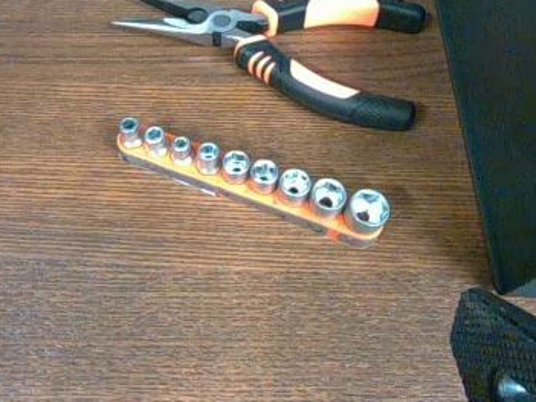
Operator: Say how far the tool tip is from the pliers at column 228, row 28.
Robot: I estimate 190 millimetres.
